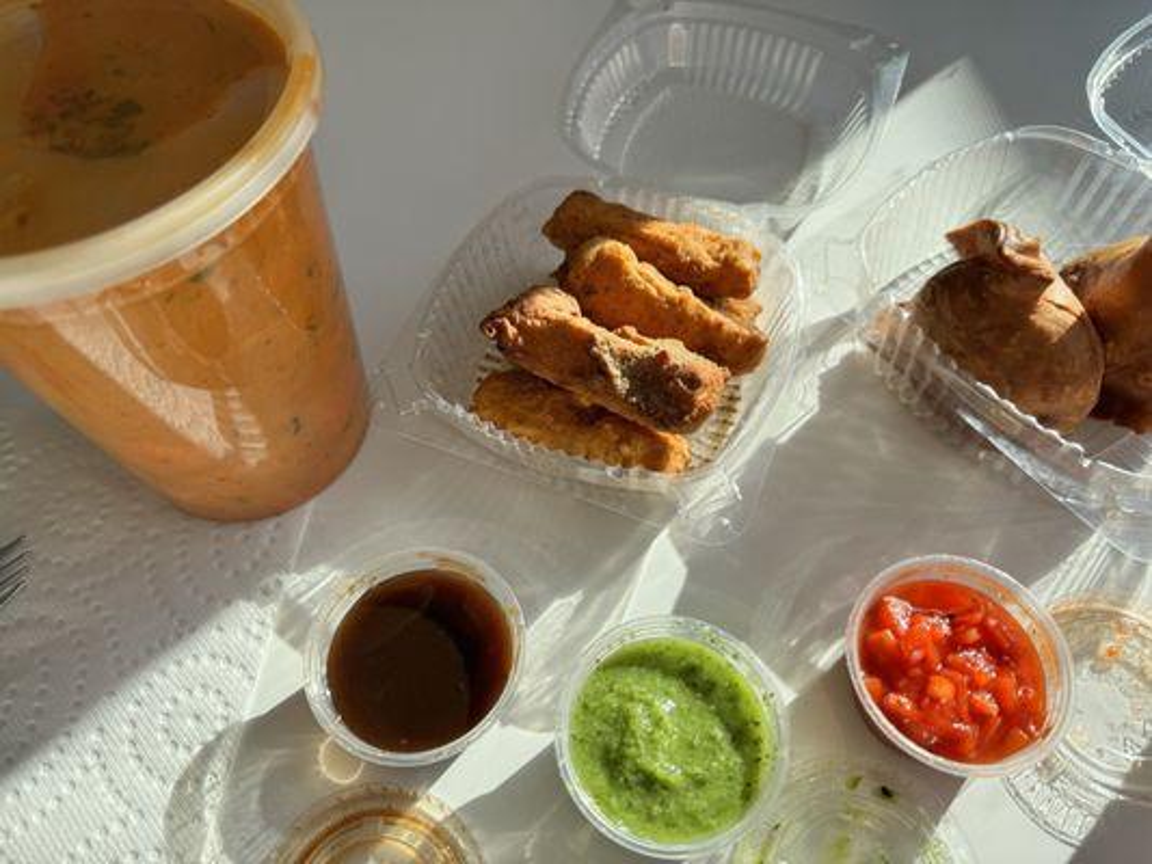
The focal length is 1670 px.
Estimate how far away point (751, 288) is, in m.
0.501
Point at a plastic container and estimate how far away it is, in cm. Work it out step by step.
Location: (534, 262)
Opposite edges: (426, 314), (785, 387)
Apparent size = √((785 - 426)² + (387 - 314)²) = 366 px
Physical size ≈ 11.1 cm
Depth = focal length · physical size / apparent size = 1670 · 11.1 / 366 = 50.6 cm
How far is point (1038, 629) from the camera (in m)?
0.459
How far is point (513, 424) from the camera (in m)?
0.482
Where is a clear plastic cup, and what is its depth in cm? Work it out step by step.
Location: (1014, 610)
Opposite edges: (878, 575), (1060, 737)
Apparent size = √((1060 - 878)² + (737 - 575)²) = 244 px
Physical size ≈ 6.7 cm
Depth = focal length · physical size / apparent size = 1670 · 6.7 / 244 = 45.9 cm
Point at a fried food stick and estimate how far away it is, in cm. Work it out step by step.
Location: (606, 361)
Opposite edges: (491, 314), (716, 405)
Apparent size = √((716 - 491)² + (405 - 314)²) = 243 px
Physical size ≈ 6.9 cm
Depth = focal length · physical size / apparent size = 1670 · 6.9 / 243 = 47.4 cm
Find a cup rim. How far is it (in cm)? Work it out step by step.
Location: (742, 668)
Opposite edges: (662, 616), (694, 856)
Apparent size = √((694 - 662)² + (856 - 616)²) = 242 px
Physical size ≈ 6.6 cm
Depth = focal length · physical size / apparent size = 1670 · 6.6 / 242 = 45.5 cm
